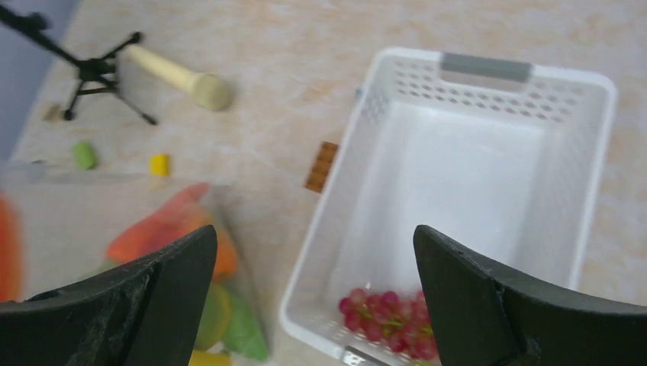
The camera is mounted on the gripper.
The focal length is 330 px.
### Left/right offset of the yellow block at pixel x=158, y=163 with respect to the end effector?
23.4 centimetres to the left

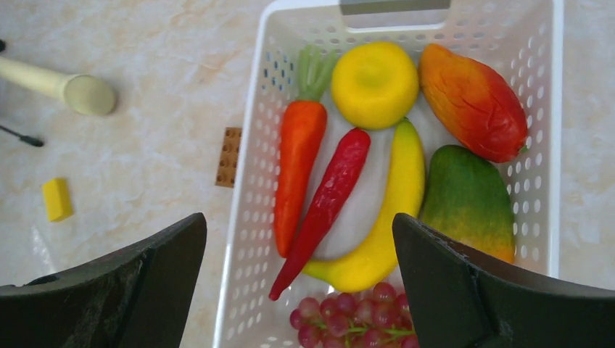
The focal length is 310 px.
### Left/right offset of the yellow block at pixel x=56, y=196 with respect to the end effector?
30.6 centimetres to the left

